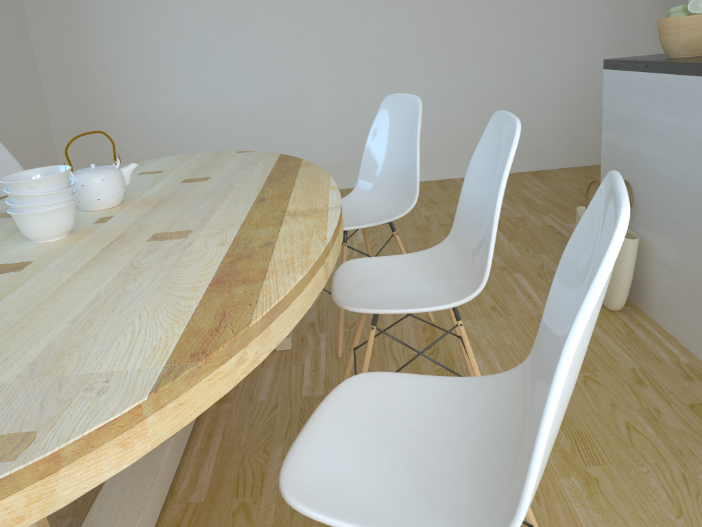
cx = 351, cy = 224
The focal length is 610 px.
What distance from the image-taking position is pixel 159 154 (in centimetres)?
483

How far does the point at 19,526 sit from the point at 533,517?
891 mm

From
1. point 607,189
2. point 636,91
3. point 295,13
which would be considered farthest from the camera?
point 295,13

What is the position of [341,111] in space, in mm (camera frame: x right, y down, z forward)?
(-73, -893, 4769)

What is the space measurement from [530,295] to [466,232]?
1019 millimetres

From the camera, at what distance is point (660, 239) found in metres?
2.20

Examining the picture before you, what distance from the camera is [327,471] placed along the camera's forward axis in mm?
946

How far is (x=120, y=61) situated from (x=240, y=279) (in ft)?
13.6

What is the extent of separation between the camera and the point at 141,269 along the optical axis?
115 centimetres

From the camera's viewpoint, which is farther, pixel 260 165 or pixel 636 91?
pixel 636 91

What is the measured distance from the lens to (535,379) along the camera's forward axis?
1033 millimetres

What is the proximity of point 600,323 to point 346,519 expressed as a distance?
5.79ft

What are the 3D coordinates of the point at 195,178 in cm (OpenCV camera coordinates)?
(-51, -16, 201)

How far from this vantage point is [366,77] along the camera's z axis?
4.70 m

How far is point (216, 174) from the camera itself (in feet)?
6.68

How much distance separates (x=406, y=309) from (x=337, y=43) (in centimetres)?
354

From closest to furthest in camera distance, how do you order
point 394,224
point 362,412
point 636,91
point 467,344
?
1. point 362,412
2. point 467,344
3. point 636,91
4. point 394,224

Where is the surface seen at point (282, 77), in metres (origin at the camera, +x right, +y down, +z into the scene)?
(-0.53, -1.14, 4.69)

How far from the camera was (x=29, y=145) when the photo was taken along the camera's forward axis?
173 inches

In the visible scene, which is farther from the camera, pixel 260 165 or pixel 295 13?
pixel 295 13

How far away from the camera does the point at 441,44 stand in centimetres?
465

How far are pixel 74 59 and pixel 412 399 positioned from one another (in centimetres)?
443

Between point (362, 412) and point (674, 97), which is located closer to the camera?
point (362, 412)
